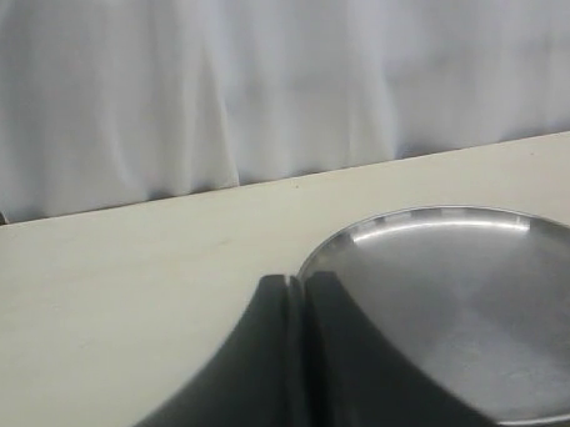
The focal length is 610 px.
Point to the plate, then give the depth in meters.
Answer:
(500, 310), 0.441 meters

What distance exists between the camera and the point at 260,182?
707 mm

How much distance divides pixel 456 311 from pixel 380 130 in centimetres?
31.2

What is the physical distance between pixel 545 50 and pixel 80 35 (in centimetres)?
50.6

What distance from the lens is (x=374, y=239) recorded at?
541 mm

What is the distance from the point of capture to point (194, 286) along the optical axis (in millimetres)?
527

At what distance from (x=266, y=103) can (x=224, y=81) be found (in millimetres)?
53

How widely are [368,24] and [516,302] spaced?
33.8cm

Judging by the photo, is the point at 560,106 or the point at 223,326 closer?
the point at 223,326

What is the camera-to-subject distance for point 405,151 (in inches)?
28.83

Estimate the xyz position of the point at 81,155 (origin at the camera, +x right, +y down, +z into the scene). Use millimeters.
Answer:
(-215, -62, 655)

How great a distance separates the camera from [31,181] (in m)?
0.661

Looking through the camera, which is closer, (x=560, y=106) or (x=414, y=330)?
(x=414, y=330)

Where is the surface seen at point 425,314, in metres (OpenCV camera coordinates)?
(0.101, 0.072, 0.443)

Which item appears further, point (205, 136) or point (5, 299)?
point (205, 136)

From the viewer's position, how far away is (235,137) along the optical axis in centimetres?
67.7

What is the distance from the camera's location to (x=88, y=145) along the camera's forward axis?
2.135ft

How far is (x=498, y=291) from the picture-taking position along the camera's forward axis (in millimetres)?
461
